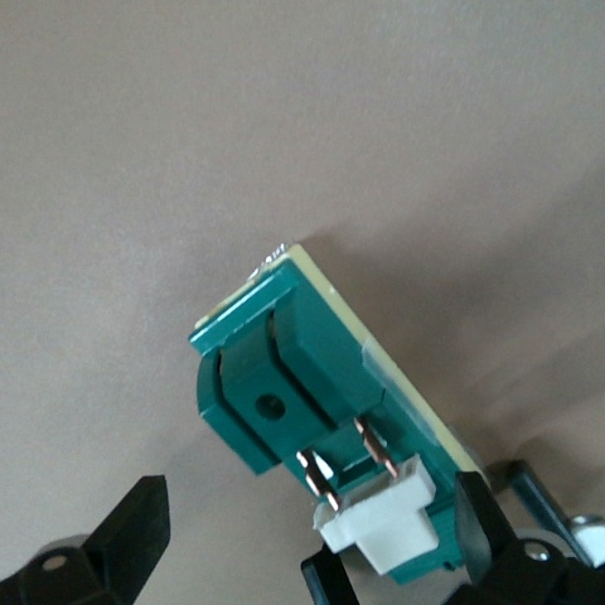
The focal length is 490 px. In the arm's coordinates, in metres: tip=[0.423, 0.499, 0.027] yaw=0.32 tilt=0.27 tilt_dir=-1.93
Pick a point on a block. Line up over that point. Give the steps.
Block: at (318, 422)
Where the gripper would land: (312, 482)
Error right in the picture ≈ 0.006 m
Error up in the picture ≈ 0.035 m
Picture right, in the arm's axes = (cos(yaw), sin(yaw)) = (cos(0.32), sin(0.32)) = (0.949, 0.315)
Picture up, in the arm's axes = (-sin(yaw), cos(yaw)) = (-0.315, 0.949)
Move = error right × picture right + error up × picture up = 0.006 × (0.949, 0.315) + 0.035 × (-0.315, 0.949) = (-0.005, 0.035) m
Goal = tip + move = (0.423, 0.499) + (-0.005, 0.035) = (0.418, 0.534) m
Distance to move = √((-0.005)² + 0.035²) = 0.035 m
Lined up already (within 0.02 m)? 0.035 ≥ 0.02, so no
